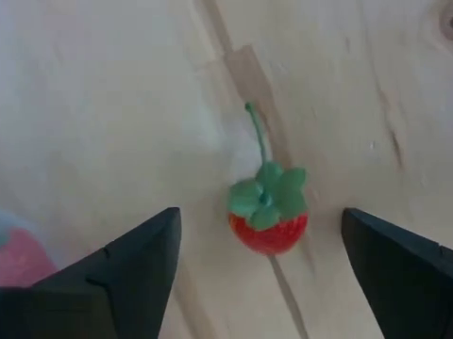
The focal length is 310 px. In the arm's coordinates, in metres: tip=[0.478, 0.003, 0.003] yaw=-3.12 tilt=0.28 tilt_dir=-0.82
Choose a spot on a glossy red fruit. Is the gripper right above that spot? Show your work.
Glossy red fruit: pixel (271, 241)
Going straight down, the gripper lands at: (271, 220)
Error right in the image ~ 0.001 m
Error up in the image ~ -0.003 m
Image right, in the arm's axes = (cos(yaw), sin(yaw)) = (cos(-3.12), sin(-3.12)) = (-1.000, -0.022)
Image up, in the arm's axes = (-sin(yaw), cos(yaw)) = (0.022, -1.000)
Move = error right * image right + error up * image up = 0.001 * (-1.000, -0.022) + (-0.003) * (0.022, -1.000) = (-0.001, 0.003) m
Goal = tip + move = (0.478, 0.003) + (-0.001, 0.003) = (0.477, 0.006) m
Distance to move = sqrt((-0.001)**2 + 0.003**2) = 0.003 m
Lined up (within 0.02 m)? 0.003 < 0.02, so yes
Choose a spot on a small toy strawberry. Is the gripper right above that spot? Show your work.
Small toy strawberry: pixel (266, 201)
Going straight down, the gripper lands at: (271, 220)
Error right in the image ~ -0.001 m
Error up in the image ~ 0.010 m
Image right, in the arm's axes = (cos(yaw), sin(yaw)) = (cos(-3.12), sin(-3.12)) = (-1.000, -0.022)
Image up, in the arm's axes = (-sin(yaw), cos(yaw)) = (0.022, -1.000)
Move = error right * image right + error up * image up = -0.001 * (-1.000, -0.022) + 0.010 * (0.022, -1.000) = (0.001, -0.010) m
Goal = tip + move = (0.478, 0.003) + (0.001, -0.010) = (0.479, -0.007) m
Distance to move = sqrt(0.001**2 + (-0.010)**2) = 0.010 m
Lined up (within 0.02 m)? 0.010 < 0.02, so yes
